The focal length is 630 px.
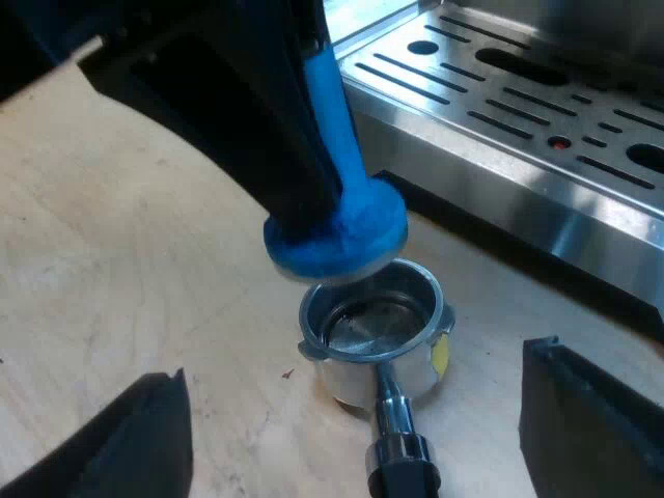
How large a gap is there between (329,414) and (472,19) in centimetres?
26.9

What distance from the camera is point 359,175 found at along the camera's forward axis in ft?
0.673

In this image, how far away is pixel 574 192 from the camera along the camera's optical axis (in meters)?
0.279

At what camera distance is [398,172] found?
337 mm

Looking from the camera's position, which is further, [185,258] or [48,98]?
[48,98]

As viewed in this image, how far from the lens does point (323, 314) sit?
0.275 metres

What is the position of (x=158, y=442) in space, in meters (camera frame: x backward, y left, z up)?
(-0.096, 0.028, -0.027)

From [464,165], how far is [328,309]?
0.322ft

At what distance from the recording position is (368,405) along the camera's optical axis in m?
0.250

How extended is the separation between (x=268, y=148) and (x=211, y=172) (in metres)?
0.223

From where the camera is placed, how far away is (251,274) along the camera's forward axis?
329mm

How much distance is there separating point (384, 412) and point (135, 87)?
144mm

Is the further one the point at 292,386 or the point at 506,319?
the point at 506,319

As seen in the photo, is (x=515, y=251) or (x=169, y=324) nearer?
(x=169, y=324)

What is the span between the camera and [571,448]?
0.311 ft

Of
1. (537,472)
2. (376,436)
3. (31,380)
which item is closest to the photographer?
(537,472)

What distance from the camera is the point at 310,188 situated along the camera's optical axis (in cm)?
18.8

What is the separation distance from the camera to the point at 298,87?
0.571 feet

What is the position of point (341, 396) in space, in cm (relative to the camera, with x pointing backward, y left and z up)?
(-25.7, 0.0, -5.5)

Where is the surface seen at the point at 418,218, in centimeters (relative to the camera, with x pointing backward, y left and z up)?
(-35.5, -4.3, 2.3)

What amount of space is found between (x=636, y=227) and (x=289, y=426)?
0.165 metres

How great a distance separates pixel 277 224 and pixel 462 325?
123mm

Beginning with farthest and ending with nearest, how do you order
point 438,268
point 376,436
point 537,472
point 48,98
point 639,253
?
point 48,98, point 438,268, point 639,253, point 376,436, point 537,472
